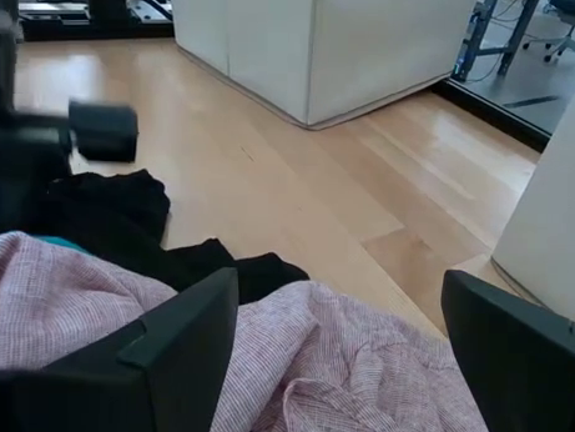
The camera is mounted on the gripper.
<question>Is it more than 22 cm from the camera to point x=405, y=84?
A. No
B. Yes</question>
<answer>B</answer>
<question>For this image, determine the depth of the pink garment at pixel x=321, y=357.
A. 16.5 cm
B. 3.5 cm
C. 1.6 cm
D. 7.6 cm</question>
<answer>A</answer>
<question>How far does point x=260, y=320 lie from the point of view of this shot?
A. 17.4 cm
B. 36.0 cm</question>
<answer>A</answer>
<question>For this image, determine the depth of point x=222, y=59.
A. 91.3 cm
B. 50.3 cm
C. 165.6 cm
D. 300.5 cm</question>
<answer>B</answer>
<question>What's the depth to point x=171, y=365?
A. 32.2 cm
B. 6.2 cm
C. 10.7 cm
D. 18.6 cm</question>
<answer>B</answer>
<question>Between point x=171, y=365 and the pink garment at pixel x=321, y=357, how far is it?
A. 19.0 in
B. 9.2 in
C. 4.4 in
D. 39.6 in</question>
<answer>C</answer>
